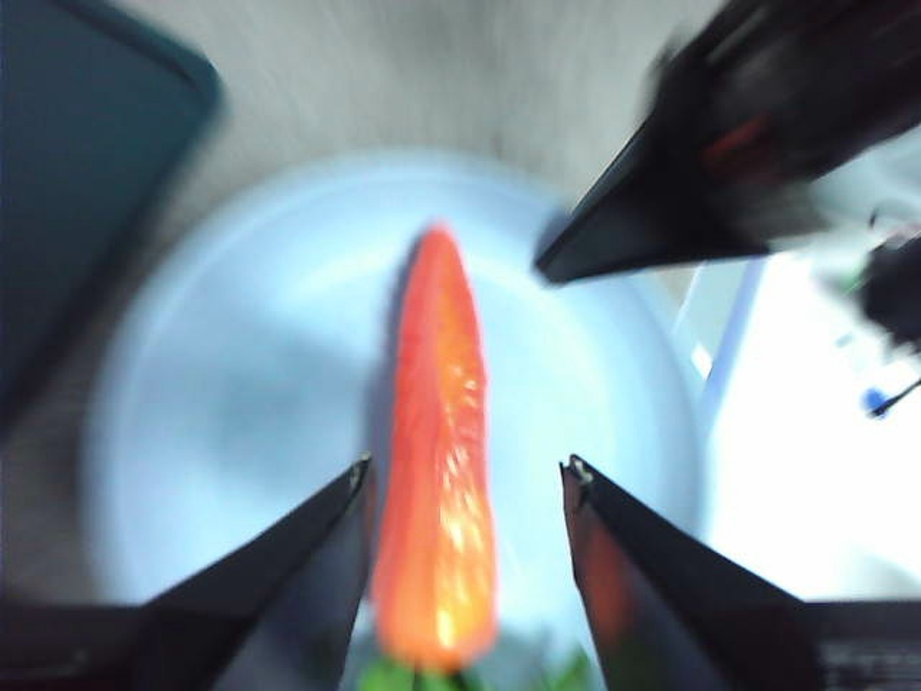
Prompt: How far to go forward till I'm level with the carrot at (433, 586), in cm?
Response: 5.6

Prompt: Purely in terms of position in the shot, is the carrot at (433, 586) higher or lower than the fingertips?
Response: lower

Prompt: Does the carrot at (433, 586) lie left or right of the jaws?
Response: left

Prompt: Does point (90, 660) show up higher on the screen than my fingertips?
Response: no

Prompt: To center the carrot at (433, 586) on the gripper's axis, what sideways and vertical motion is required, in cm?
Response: left: 1.2, down: 7.5

